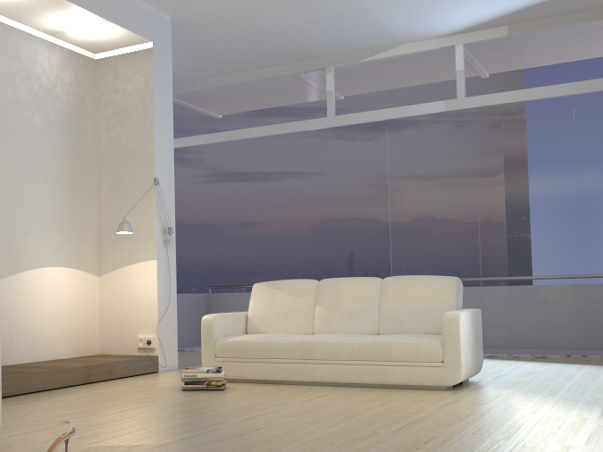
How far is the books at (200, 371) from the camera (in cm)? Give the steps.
Edges: (183, 372), (223, 372)
Real size: about 31.7 cm
Size in the image = 223 - 183 = 40 px
Focal length: about 790 px
Depth = focal length * real size / size in the image = 790 * 31.7 / 40 = 626.1 cm
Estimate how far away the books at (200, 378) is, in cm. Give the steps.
Edges: (181, 378), (225, 377)
Real size: about 33.9 cm
Size in the image = sqrt((225 - 181)^2 + (378 - 377)^2) = 44 px
Depth = focal length * real size / size in the image = 790 * 33.9 / 44 = 608.7 cm
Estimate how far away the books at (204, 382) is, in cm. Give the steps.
Edges: (183, 384), (227, 380)
Real size: about 34.2 cm
Size in the image = sqrt((227 - 183)^2 + (384 - 380)^2) = 44 px
Depth = focal length * real size / size in the image = 790 * 34.2 / 44 = 614.0 cm
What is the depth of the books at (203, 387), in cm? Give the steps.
Edges: (181, 387), (225, 386)
Real size: about 34.3 cm
Size in the image = sqrt((225 - 181)^2 + (387 - 386)^2) = 44 px
Depth = focal length * real size / size in the image = 790 * 34.3 / 44 = 615.8 cm
